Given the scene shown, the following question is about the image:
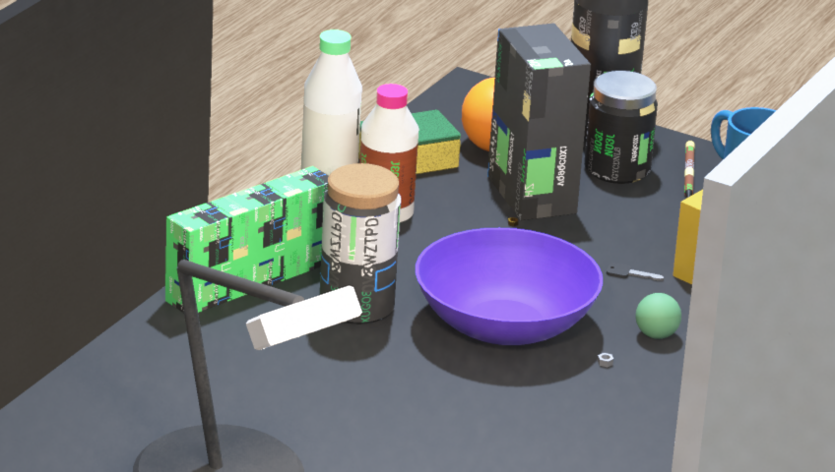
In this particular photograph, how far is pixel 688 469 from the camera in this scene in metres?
2.236

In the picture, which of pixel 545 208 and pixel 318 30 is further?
pixel 318 30

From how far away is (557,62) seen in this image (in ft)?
10.078

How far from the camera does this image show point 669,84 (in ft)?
16.699

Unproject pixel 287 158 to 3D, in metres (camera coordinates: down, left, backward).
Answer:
(-0.117, 0.198, -4.793)

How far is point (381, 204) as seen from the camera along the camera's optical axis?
2.884m

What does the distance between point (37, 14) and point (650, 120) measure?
64.1cm

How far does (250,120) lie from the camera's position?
4.898 m

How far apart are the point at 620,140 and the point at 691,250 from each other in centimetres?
20.1

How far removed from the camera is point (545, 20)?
527.6cm

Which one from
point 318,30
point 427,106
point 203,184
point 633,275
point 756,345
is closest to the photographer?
point 756,345

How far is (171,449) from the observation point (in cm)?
270.8

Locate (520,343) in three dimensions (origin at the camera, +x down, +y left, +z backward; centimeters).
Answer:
(9.9, -9.5, -290.0)

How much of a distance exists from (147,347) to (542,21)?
8.108 feet

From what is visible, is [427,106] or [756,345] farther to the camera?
[427,106]

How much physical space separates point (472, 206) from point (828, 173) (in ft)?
2.906

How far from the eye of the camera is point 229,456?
106.45 inches
